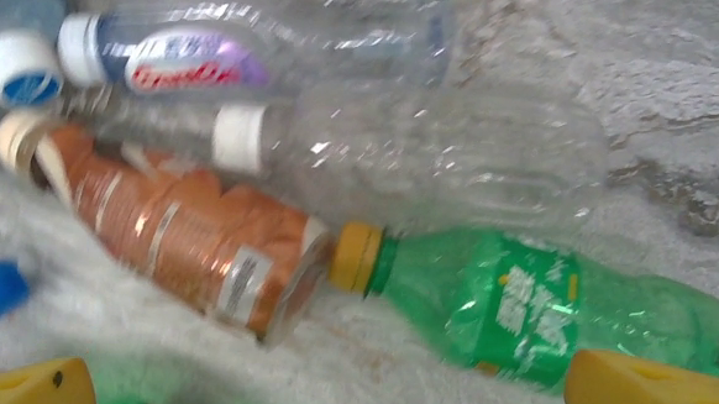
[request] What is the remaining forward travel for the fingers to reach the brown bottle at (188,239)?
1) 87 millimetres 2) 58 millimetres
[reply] 1
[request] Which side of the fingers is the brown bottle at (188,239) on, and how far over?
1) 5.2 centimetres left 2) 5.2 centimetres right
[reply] 1
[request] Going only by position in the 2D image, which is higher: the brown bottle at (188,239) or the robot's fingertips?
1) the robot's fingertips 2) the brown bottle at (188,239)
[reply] 2
